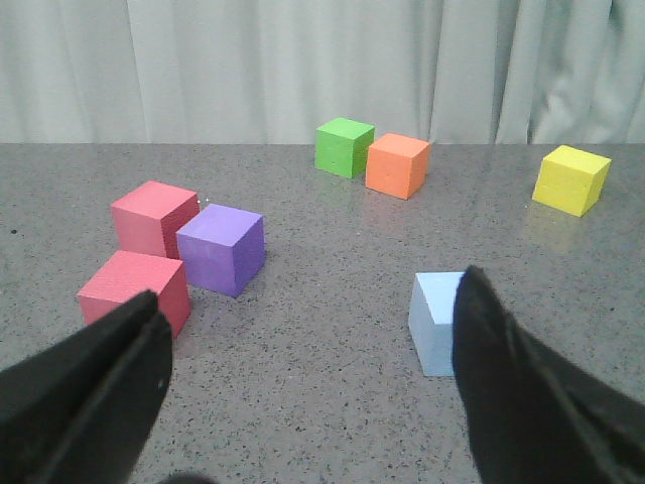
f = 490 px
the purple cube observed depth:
44.4 cm
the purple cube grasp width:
9.3 cm
